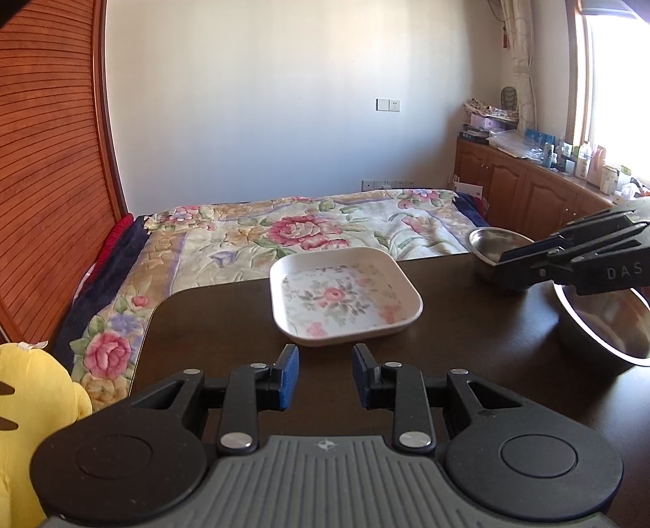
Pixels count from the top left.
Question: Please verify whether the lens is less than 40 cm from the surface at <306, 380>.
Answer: Yes

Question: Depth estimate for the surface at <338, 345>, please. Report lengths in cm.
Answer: 28 cm

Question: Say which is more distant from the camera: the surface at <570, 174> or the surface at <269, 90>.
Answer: The surface at <269, 90>

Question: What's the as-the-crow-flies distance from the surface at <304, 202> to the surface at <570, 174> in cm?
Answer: 154 cm

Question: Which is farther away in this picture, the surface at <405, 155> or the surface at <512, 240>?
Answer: The surface at <405, 155>

